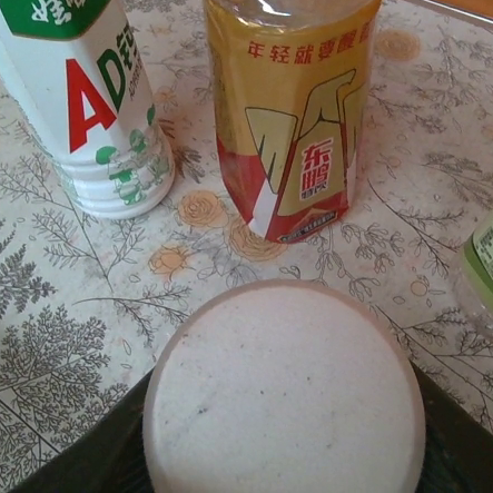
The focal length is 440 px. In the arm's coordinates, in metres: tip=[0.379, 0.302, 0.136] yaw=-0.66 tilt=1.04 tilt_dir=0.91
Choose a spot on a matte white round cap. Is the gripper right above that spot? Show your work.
Matte white round cap: at (286, 393)
Where the gripper would land: (278, 375)
Error right in the picture ≈ 0.002 m
Error up in the picture ≈ -0.009 m
Picture right, in the arm's axes = (cos(yaw), sin(yaw)) = (cos(-0.66), sin(-0.66)) = (0.790, -0.613)
Picture up, in the arm's axes = (-sin(yaw), cos(yaw)) = (0.613, 0.790)
Move = error right × picture right + error up × picture up = 0.002 × (0.790, -0.613) + (-0.009) × (0.613, 0.790) = (-0.004, -0.008) m
Goal = tip + move = (0.379, 0.302) + (-0.004, -0.008) = (0.375, 0.294) m
Distance to move = √((-0.004)² + (-0.008)²) = 0.009 m
Lined up (within 0.02 m)? 0.009 < 0.02, so yes
